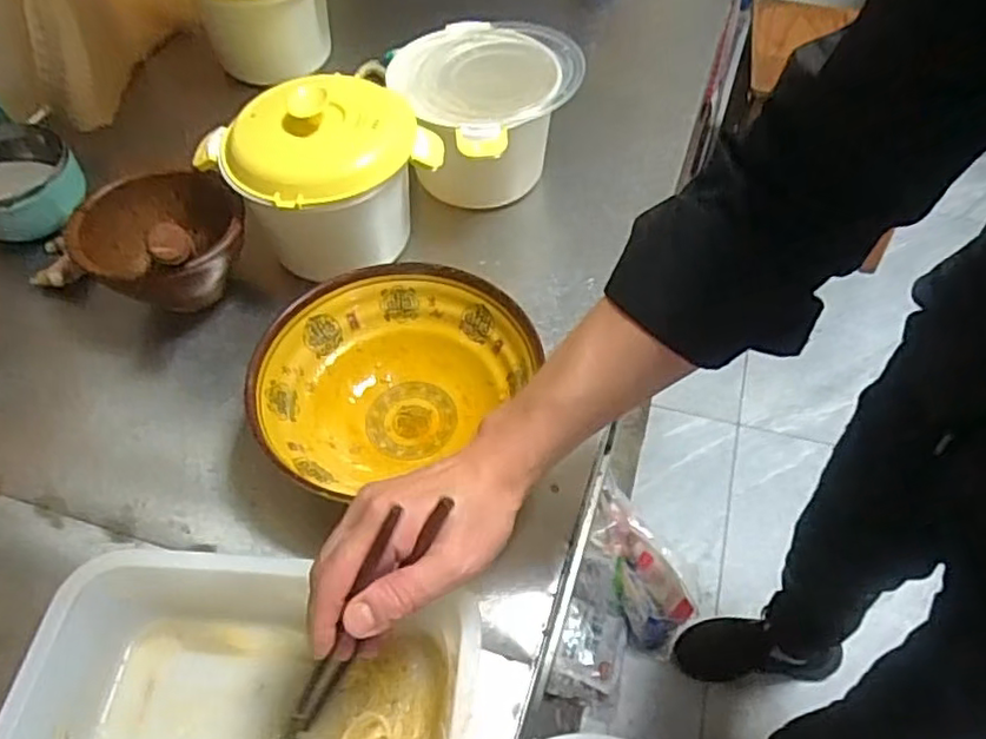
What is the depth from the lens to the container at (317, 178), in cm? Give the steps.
Opposite edges: (254, 97), (399, 259)
True size parallel to the image plane ~ 20.7 cm
Size in the image = sqrt((399 - 254)**2 + (259 - 97)**2) = 217 px
Focal length ~ 720 px
Distance from the camera = focal length * true size / size in the image = 720 * 20.7 / 217 = 68.7 cm
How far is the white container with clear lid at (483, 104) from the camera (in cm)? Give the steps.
Opposite edges: (382, 80), (582, 80)
True size parallel to the image plane ~ 21.0 cm
Size in the image = 582 - 382 = 200 px
Distance from the camera = focal length * true size / size in the image = 720 * 21.0 / 200 = 75.6 cm
